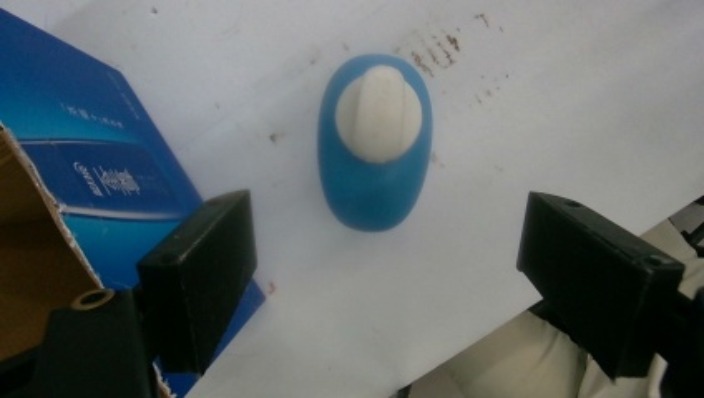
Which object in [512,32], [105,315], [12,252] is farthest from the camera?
[512,32]

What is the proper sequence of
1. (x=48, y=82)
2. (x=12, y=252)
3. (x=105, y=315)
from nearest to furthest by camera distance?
(x=105, y=315), (x=48, y=82), (x=12, y=252)

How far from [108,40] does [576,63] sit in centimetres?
41.7

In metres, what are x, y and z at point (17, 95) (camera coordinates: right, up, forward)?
(-0.170, 0.053, 0.182)

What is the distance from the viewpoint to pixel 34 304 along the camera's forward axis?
23.3 centimetres

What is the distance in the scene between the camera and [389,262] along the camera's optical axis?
1.068ft

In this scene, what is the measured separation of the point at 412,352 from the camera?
0.33 metres

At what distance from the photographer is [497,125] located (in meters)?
0.32

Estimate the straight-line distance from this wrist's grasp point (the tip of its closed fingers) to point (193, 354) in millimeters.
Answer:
63

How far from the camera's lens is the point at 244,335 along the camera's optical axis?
13.00 inches

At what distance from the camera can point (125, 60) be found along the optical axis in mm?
322

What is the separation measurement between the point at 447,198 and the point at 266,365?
0.23 m

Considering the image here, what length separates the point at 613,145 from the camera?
1.040ft

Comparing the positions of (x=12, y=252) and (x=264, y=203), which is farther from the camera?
(x=264, y=203)

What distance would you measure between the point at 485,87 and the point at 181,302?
1.029ft

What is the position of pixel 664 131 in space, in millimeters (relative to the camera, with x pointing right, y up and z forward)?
(276, 60, 315)

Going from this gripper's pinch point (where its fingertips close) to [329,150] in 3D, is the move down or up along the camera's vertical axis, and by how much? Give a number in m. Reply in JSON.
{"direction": "up", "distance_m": 0.028}

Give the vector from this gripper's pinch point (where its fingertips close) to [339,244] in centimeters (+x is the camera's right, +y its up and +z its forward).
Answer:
(-2.1, -3.3, 21.2)

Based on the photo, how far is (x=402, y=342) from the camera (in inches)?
12.93

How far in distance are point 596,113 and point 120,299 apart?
0.37 metres

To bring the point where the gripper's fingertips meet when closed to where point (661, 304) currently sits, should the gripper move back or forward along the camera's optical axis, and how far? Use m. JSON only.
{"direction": "back", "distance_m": 0.047}

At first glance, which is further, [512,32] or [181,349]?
[512,32]

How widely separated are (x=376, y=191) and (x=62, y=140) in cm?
17.4

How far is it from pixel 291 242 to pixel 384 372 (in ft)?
0.48

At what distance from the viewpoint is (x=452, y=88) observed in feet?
1.04

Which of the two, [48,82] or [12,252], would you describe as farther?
[12,252]

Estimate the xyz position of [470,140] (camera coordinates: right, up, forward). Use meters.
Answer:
(0.105, 0.053, 0.320)
